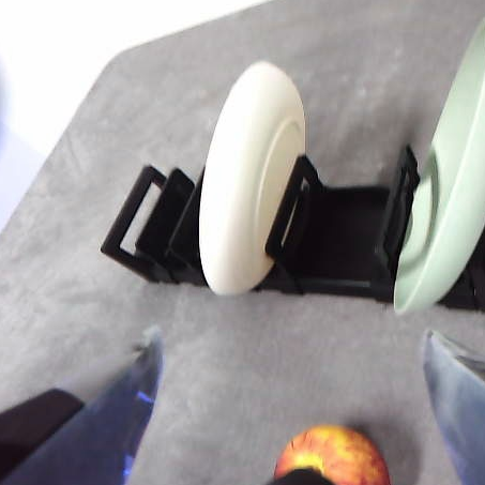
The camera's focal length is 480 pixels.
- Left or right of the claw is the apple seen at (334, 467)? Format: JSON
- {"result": "right"}
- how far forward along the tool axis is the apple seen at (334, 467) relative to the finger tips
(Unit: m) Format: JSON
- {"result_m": 0.115}
